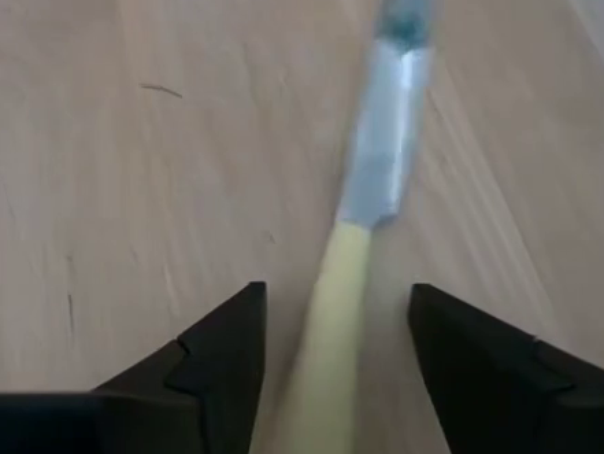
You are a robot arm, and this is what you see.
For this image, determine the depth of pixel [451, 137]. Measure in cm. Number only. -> 10.3
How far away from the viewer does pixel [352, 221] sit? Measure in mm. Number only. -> 102
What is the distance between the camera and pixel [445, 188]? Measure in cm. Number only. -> 10.1
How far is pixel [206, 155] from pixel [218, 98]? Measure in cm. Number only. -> 1.5
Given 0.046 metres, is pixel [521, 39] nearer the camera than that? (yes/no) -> No
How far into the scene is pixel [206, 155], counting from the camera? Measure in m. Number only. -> 0.106
